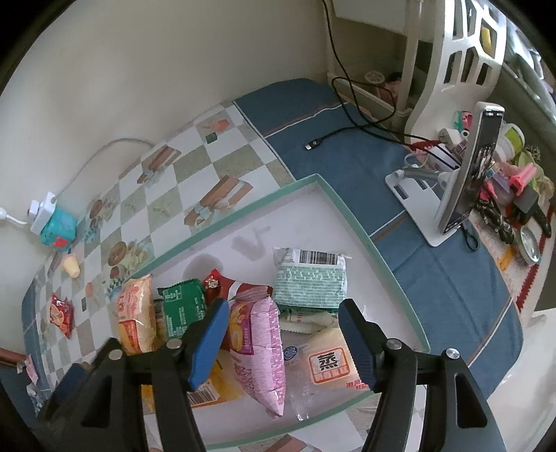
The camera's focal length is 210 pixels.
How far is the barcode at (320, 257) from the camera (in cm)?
18.2
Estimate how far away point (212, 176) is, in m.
0.297
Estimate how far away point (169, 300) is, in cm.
18.7
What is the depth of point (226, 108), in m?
0.349
